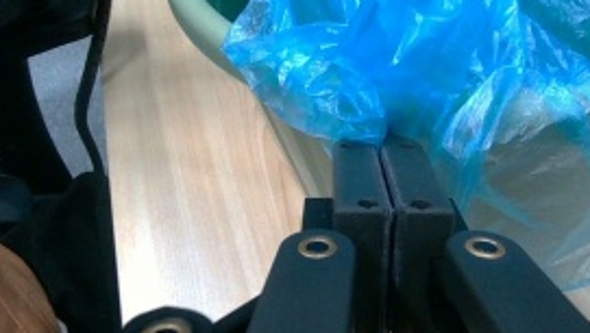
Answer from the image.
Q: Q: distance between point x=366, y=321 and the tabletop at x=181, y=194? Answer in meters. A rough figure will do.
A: The distance is about 0.28 meters.
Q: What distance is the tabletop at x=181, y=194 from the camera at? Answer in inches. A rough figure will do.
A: Estimated at 14 inches.
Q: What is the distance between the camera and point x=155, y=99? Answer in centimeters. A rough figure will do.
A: Roughly 42 centimeters.
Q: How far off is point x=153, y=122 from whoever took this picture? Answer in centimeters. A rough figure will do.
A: Looks like 40 centimeters.
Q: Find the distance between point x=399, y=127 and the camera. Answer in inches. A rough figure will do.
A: 4 inches or so.
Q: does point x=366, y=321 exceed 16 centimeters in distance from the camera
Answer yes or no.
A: No.
